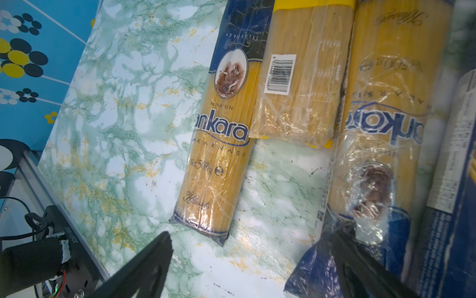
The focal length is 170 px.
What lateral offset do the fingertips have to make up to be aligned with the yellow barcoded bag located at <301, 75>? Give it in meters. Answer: It's 0.048 m right.
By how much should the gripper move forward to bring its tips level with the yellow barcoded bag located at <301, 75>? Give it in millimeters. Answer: The yellow barcoded bag located at <301, 75>: 102 mm.
